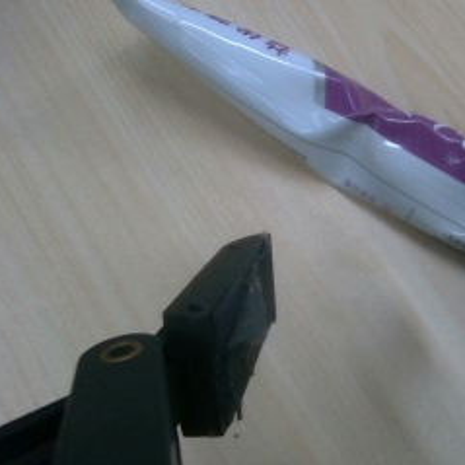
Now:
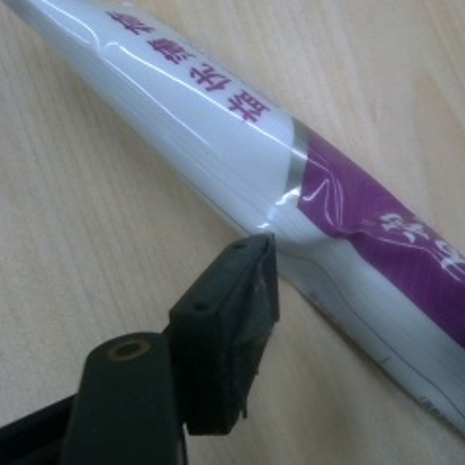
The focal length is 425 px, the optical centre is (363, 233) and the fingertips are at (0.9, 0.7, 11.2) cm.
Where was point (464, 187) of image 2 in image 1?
[436, 102]
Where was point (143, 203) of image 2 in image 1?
[208, 145]
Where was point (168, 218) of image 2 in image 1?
[228, 153]
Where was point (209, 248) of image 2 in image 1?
[262, 167]
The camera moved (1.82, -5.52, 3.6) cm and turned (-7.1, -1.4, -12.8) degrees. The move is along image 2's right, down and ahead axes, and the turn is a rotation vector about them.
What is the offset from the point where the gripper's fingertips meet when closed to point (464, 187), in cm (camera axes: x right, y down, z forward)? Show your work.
Match in image 1: (436, 102)
Lens distortion: small
Corrected for the turn = (436, 102) rotated by (7.1, 1.4, 12.8) degrees = (485, 63)
Parallax in y = 63 - 187 = -124 px
Pixels from centre = 63 - 233 = -170 px
Depth = (focal length · move down - pixels from centre · move ahead) / parallax = (425 · (-5.52) - (-170) · 3.6) / (-124) = (-2346 - (-612)) / (-124) = -1734 / (-124) = 14.0 cm
Right of the camera = (x - centre x) · depth / focal length = (464 - 363) · 14.0 / 425 = 3.3 cm
Down from the camera = (y - centre y) · depth / focal length = (187 - 233) · 14.0 / 425 = -1.5 cm
From the fingertips = (right, down, depth) - fingertips = (3.3, -1.5, 14.0) - (0.9, 0.7, 11.2) = (2.4, -2.2, 2.8) cm
Is that point where the fingertips would close? no
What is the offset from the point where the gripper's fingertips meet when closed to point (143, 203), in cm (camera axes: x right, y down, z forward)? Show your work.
Match in image 1: (208, 145)
Lens distortion: small
Corrected for the turn = (208, 145) rotated by (7.1, 1.4, 12.8) degrees = (244, 57)
Parallax in y = 57 - 203 = -146 px
Pixels from centre = 57 - 233 = -176 px
Depth = (focal length · move down - pixels from centre · move ahead) / parallax = (425 · (-5.52) - (-176) · 3.6) / (-146) = (-2346 - (-633.6)) / (-146) = -1712.4 / (-146) = 11.7 cm
Right of the camera = (x - centre x) · depth / focal length = (143 - 363) · 11.7 / 425 = -6.1 cm
Down from the camera = (y - centre y) · depth / focal length = (203 - 233) · 11.7 / 425 = -0.8 cm
From the fingertips = (right, down, depth) - fingertips = (-6.1, -0.8, 11.7) - (0.9, 0.7, 11.2) = (-7.0, -1.5, 0.5) cm
Is that point where the fingertips would close? no
